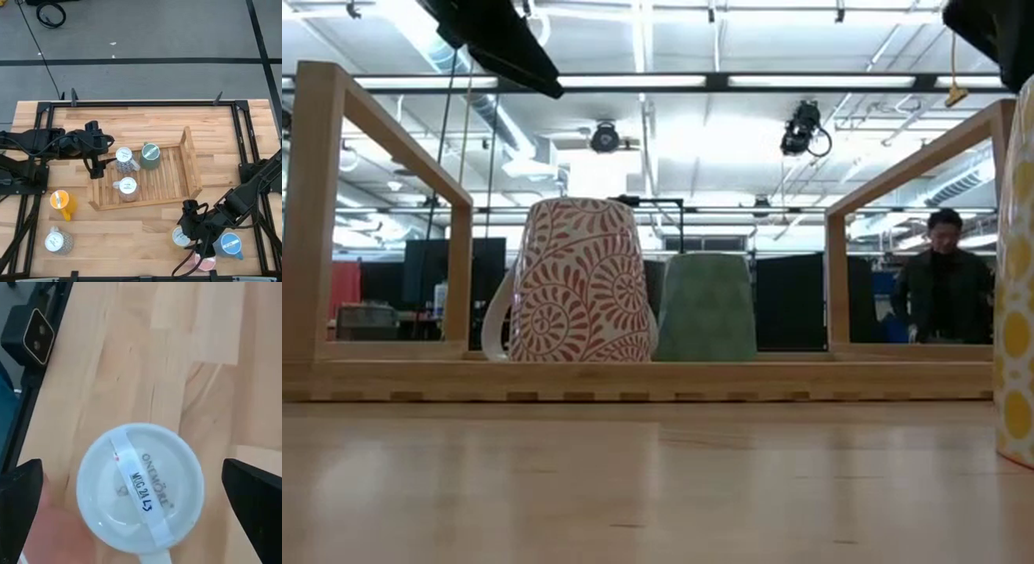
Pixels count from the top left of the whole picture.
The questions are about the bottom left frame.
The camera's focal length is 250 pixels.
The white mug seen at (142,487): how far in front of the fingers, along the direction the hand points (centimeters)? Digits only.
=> 1.1
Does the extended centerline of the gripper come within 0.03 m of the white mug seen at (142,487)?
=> Yes.
